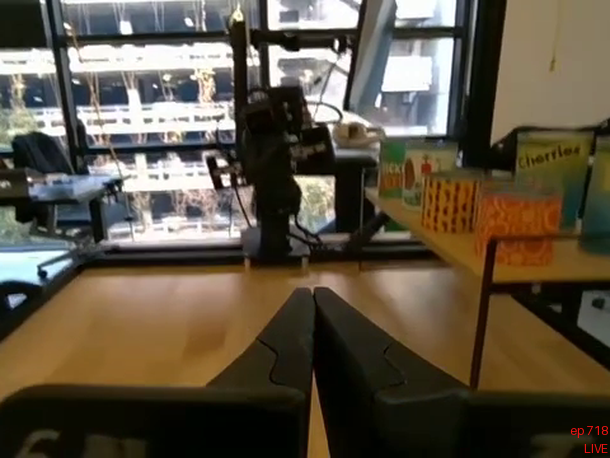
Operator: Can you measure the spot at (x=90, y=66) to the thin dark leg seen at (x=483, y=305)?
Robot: approx. 3.62 meters
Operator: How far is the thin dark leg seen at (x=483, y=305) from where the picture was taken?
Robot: approx. 0.33 meters
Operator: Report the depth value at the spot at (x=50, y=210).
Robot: approx. 2.74 meters
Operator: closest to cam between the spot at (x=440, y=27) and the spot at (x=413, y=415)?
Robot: the spot at (x=413, y=415)
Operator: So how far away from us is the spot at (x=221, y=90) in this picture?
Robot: approx. 3.20 meters
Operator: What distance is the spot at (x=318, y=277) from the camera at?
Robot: approx. 0.71 meters
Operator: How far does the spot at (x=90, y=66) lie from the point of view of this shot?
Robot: approx. 3.14 meters
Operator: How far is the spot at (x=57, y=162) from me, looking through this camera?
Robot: approx. 2.92 meters
